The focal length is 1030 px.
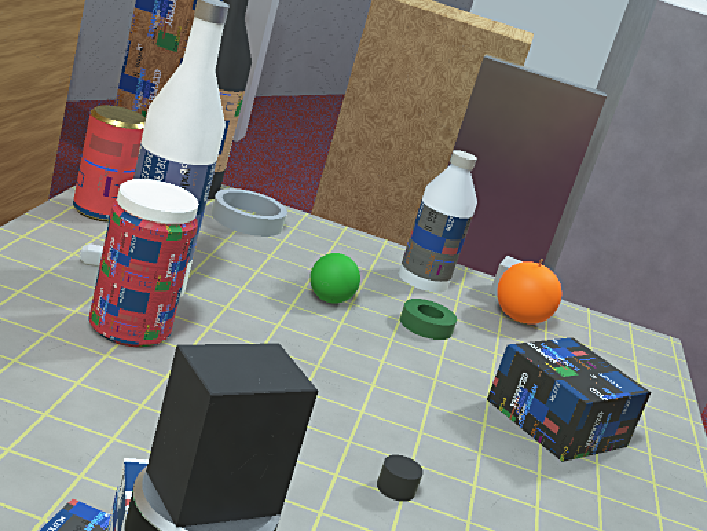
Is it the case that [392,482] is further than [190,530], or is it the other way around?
[392,482]

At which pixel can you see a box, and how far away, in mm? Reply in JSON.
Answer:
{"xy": [567, 398], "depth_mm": 972}

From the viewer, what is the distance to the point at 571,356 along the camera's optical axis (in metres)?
1.045

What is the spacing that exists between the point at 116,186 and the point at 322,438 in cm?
44.1

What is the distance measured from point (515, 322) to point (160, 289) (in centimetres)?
50.4

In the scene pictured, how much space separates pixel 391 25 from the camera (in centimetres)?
260.8

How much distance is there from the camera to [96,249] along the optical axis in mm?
1078

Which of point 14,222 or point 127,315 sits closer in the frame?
point 127,315

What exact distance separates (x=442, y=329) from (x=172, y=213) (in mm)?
375

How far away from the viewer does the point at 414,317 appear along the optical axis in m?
1.152

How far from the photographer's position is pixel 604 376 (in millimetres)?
1024

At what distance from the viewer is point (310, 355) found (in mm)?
1037

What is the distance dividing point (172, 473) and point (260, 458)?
0.048 m

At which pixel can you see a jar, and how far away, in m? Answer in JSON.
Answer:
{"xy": [143, 263], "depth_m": 0.916}

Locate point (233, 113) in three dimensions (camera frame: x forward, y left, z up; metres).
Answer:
(1.319, 0.154, 0.194)

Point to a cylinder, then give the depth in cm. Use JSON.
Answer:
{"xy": [399, 478], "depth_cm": 83.7}

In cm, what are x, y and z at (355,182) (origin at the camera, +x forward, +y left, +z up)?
(276.0, -0.6, 22.3)

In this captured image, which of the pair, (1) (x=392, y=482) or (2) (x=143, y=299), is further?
(2) (x=143, y=299)

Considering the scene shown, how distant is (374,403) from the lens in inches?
38.71

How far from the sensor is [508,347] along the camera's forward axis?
1029 mm
